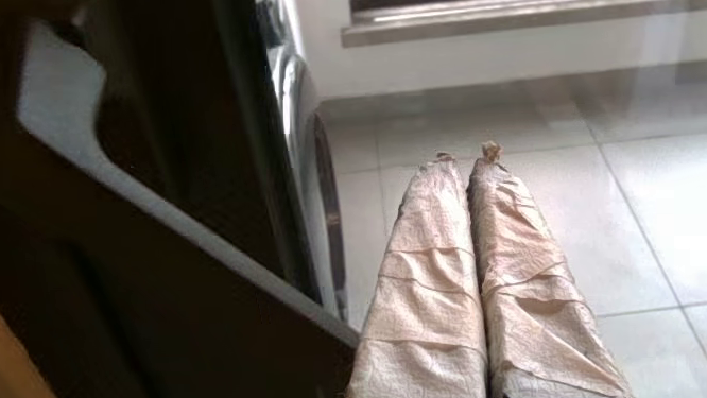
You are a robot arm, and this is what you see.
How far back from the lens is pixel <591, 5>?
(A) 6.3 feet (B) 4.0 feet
(A)
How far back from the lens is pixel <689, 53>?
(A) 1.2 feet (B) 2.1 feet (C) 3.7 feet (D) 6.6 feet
(D)
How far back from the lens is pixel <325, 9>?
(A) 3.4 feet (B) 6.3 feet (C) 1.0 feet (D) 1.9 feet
(B)
